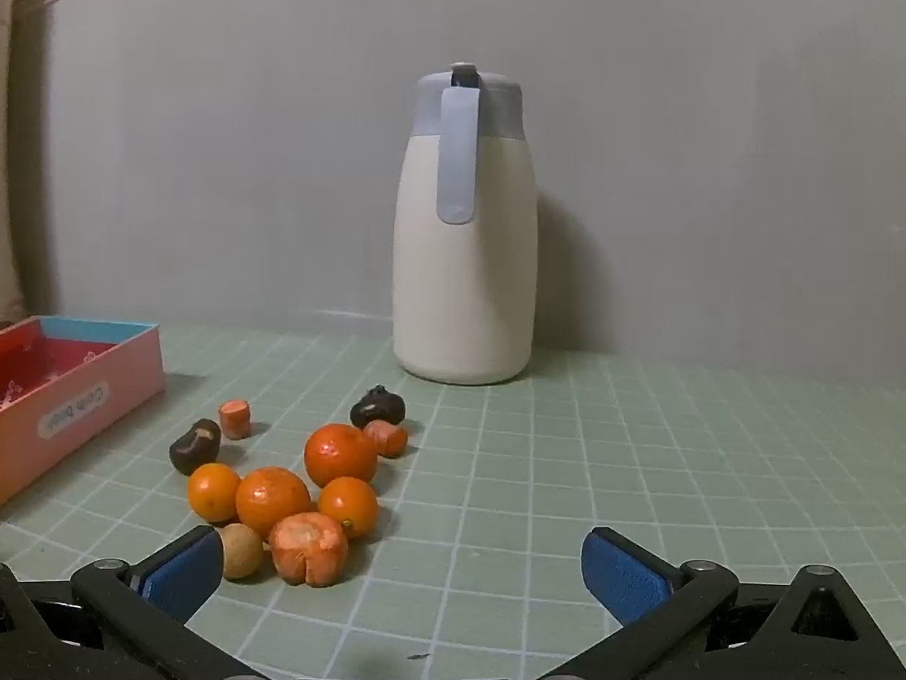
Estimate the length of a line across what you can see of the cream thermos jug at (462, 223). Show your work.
Real size ≈ 11.9 cm
Edge pixels: (395, 221), (536, 226)
Size in pixels = √((536 − 395)² + (226 − 221)²) = 141 px
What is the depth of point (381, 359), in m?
0.525
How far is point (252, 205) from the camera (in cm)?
61.4
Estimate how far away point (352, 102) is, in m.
0.541
